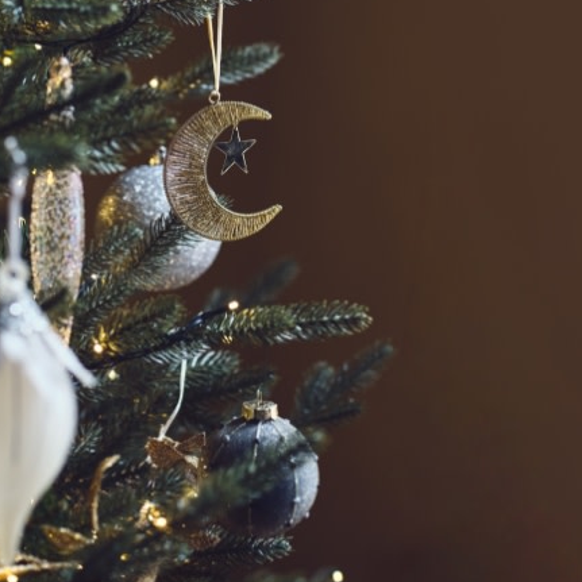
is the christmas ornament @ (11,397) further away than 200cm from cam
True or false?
false

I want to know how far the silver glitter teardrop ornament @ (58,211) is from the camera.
111.8cm

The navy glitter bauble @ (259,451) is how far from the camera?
117.5cm

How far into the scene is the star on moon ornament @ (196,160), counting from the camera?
122.2cm

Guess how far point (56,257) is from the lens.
111.7cm

